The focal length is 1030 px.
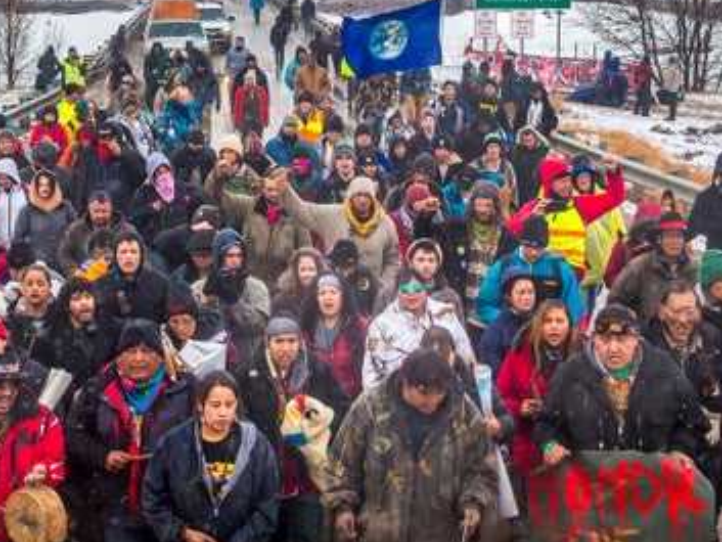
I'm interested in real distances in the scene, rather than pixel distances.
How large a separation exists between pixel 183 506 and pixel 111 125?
23.0ft

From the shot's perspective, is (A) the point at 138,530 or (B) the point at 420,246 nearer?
(A) the point at 138,530

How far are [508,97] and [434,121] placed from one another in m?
2.67

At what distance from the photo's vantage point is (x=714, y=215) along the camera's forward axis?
9.53 metres

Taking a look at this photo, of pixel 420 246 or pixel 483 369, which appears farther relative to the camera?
pixel 420 246

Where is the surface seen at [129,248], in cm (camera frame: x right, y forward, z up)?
(-152, 674, 15)

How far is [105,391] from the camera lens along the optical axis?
5.30 metres

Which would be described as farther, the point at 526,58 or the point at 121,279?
the point at 526,58

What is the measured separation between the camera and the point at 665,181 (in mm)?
15433

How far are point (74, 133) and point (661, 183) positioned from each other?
29.2 feet

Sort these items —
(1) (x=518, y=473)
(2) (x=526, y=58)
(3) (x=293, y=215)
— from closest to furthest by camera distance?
1. (1) (x=518, y=473)
2. (3) (x=293, y=215)
3. (2) (x=526, y=58)

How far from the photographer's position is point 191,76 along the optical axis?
2112 cm

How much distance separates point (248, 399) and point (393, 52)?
8980 millimetres

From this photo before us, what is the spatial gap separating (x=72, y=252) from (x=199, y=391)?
3.90m

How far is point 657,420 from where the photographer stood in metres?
5.18

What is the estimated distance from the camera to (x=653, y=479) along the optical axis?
511 centimetres

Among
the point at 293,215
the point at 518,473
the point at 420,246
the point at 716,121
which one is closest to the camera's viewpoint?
the point at 518,473

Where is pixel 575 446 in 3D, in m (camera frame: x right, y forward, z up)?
(1.08, 5.18, -0.88)

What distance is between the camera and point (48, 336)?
6.17m

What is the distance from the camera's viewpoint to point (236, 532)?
15.7ft

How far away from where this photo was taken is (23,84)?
43.2 meters

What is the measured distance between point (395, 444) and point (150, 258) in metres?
4.17

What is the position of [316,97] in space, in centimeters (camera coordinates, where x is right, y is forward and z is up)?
(-79, 1803, 305)
